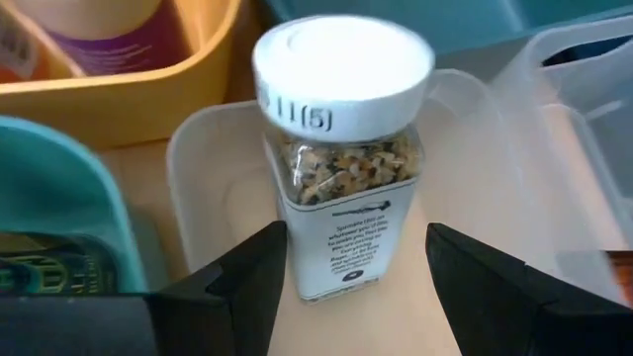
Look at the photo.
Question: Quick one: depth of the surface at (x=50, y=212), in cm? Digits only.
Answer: 13.3

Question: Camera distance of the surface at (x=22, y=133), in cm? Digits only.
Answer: 8.3

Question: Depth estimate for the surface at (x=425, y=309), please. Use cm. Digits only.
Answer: 15.9

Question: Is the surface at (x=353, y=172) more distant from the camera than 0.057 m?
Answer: Yes

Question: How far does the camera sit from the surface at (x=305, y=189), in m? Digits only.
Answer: 0.083

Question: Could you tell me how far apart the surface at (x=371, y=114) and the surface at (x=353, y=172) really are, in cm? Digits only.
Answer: 1.8

